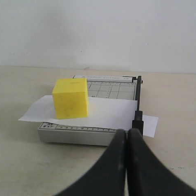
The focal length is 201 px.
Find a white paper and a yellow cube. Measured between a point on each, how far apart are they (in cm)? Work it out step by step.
White paper: at (108, 112), depth ≈ 42.0 cm
Yellow cube: at (71, 98), depth ≈ 38.3 cm
Gap in the image plane ≈ 7.4 cm
Depth gap = 42.0 - 38.3 = 3.7 cm
Total distance = sqrt(gap in the image plane^2 + depth gap^2) = sqrt(7.4^2 + 3.7^2) = 8.3 cm
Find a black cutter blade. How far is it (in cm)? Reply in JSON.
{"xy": [137, 95], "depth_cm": 46.6}
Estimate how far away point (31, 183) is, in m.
0.322
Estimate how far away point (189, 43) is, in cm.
62.2
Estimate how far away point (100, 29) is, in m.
0.635
